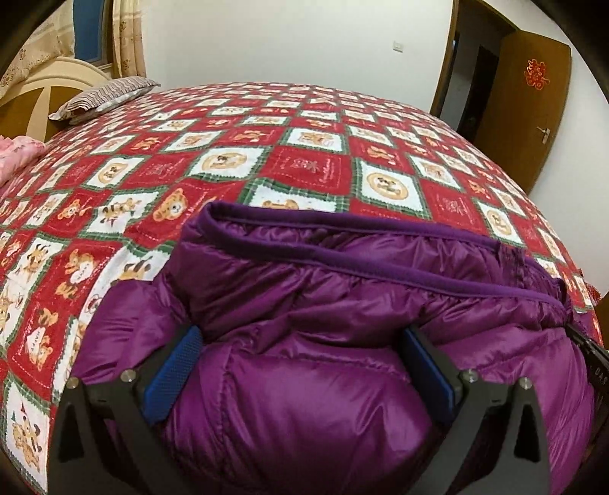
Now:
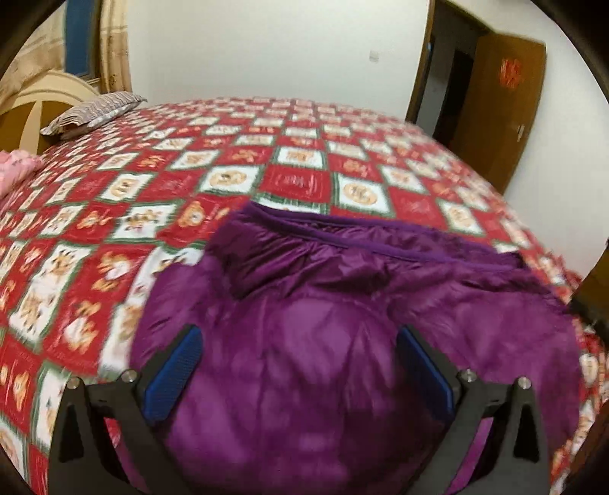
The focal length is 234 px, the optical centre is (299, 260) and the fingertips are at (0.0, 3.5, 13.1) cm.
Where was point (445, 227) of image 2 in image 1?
[486, 234]
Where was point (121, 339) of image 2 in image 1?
[72, 362]
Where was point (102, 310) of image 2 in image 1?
[59, 322]
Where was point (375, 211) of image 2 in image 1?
[407, 209]
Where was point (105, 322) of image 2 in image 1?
[60, 338]
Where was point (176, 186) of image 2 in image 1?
[164, 171]
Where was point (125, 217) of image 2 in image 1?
[103, 207]
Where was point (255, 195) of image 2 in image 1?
[253, 182]
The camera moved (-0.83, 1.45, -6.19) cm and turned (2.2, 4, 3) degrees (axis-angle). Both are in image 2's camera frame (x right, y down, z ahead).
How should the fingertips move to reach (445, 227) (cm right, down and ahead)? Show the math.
Same point in image 1: (486, 234)
Lens distortion: too large to triangulate
Depth ≈ 28.3 cm
Right of the camera ≈ 20.7 cm
Down from the camera ≈ -4.7 cm
From the fingertips = (right, down, depth) - fingertips = (20.7, -4.7, 28.3) - (0.0, 3.5, 13.1) = (20.7, -8.2, 15.2) cm
Between the fingers? no
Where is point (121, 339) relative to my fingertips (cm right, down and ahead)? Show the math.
Same point in image 1: (72, 362)
Lens distortion: too large to triangulate
Depth ≈ 13.0 cm
Right of the camera ≈ -13.3 cm
Down from the camera ≈ 5.8 cm
From the fingertips = (right, down, depth) - fingertips = (-13.3, 5.8, 13.0) - (0.0, 3.5, 13.1) = (-13.3, 2.3, -0.1) cm
Between the fingers? no
